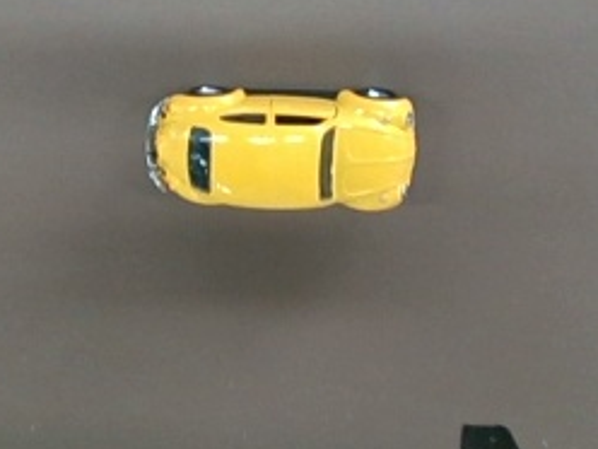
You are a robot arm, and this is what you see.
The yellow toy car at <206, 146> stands 3.2cm high.
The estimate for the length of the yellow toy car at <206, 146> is 10.9cm.
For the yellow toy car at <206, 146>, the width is 4.6cm.
